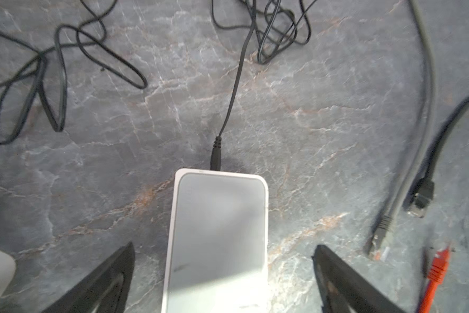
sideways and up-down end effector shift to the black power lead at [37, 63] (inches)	left 5 / up 3
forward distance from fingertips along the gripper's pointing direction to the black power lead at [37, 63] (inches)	4
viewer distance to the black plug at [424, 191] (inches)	7
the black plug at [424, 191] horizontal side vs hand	right
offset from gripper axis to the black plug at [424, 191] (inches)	right 8 / down 1
